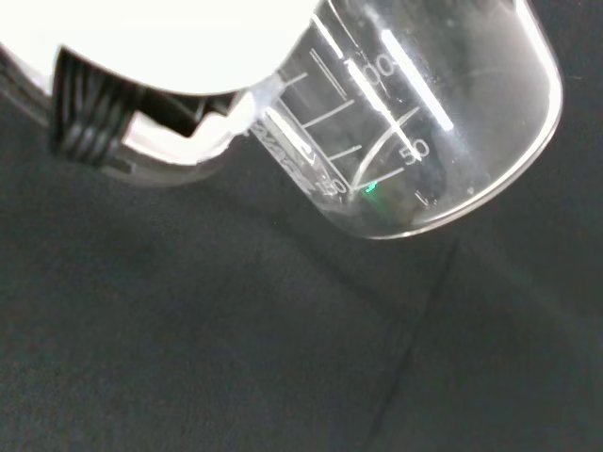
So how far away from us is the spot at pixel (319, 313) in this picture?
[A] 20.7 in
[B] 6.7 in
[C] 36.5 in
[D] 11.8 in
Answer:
[D] 11.8 in
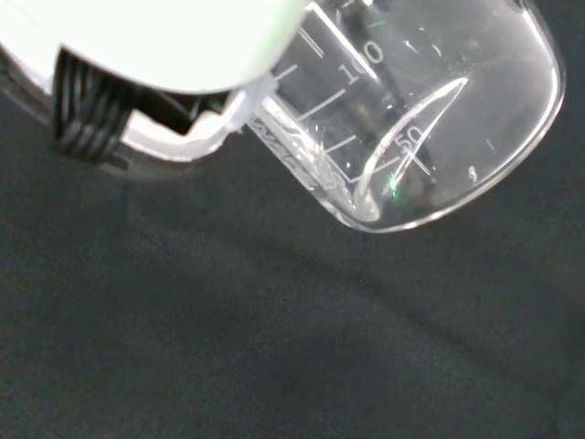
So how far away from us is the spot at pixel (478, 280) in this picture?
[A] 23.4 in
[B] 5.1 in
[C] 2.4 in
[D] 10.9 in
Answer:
[D] 10.9 in
